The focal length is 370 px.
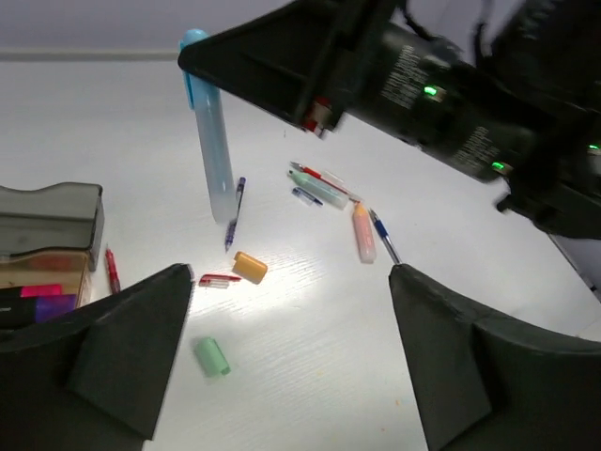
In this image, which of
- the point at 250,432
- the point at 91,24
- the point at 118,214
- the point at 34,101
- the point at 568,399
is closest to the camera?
the point at 568,399

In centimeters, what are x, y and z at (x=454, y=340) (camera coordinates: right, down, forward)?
(3.6, 2.6, 8.8)

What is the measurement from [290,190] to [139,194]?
0.701ft

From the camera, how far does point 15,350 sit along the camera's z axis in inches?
2.49

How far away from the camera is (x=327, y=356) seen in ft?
1.48

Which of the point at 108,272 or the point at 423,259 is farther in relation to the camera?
the point at 423,259

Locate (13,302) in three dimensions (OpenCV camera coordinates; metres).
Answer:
(-0.274, 0.067, 0.343)

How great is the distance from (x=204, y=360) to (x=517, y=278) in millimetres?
549

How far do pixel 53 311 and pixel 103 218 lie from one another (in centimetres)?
12.4

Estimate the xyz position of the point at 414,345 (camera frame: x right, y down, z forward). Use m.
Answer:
(0.036, 0.037, 0.119)

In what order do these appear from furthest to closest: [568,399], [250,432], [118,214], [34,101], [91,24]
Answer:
[91,24], [34,101], [118,214], [250,432], [568,399]

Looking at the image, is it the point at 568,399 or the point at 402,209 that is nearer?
the point at 568,399

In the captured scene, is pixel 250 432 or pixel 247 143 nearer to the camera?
pixel 250 432

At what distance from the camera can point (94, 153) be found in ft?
1.57

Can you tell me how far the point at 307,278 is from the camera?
497mm

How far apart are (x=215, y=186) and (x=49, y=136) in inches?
14.43

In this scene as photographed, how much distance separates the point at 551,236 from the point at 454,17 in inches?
21.71

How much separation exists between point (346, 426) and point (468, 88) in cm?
37.3

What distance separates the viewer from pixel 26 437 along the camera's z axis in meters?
0.07

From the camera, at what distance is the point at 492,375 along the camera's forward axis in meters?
0.07

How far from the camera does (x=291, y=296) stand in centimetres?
47.6

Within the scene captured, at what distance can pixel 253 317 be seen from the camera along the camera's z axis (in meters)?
0.44

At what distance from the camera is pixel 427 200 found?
0.67m
